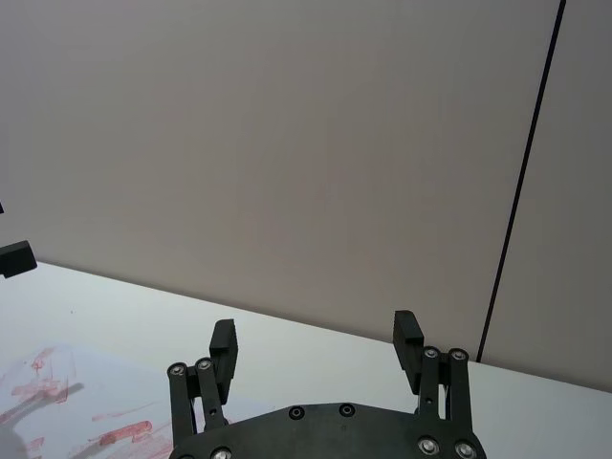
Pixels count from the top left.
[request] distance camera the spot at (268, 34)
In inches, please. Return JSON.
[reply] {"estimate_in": 14.7}
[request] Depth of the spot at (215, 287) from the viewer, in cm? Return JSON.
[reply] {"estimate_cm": 53.5}
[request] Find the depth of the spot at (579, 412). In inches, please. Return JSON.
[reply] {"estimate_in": 14.6}
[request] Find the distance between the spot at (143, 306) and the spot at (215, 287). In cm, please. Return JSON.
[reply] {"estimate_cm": 10.1}
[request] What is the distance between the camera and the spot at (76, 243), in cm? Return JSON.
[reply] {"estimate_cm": 60.3}
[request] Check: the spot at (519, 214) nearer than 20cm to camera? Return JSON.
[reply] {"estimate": false}
